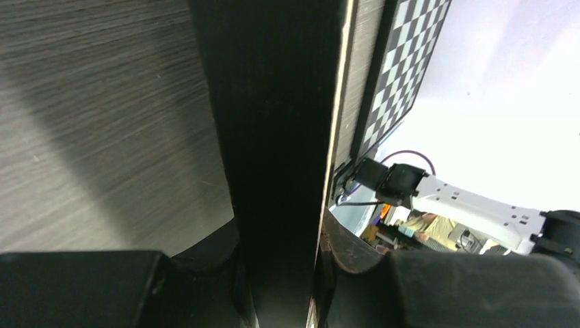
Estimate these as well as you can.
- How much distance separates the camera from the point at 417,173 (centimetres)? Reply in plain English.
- The point at 417,173 appears at a camera distance of 59.1 centimetres.
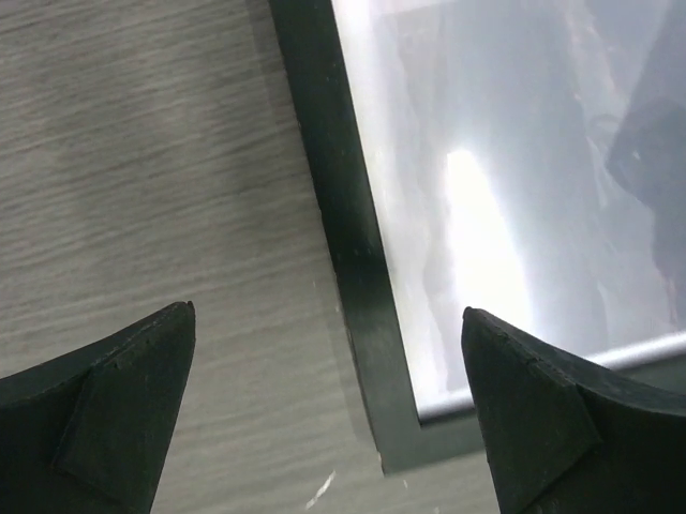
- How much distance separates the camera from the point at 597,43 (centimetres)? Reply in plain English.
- The point at 597,43 appears at a camera distance of 17.9 centimetres.
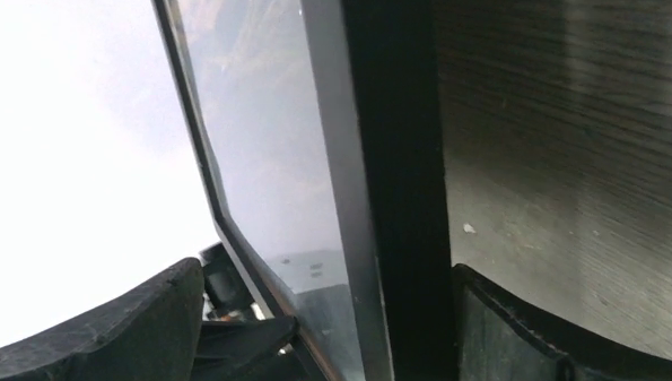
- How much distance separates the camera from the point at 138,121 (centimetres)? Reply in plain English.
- The point at 138,121 appears at a camera distance of 80.0 centimetres.
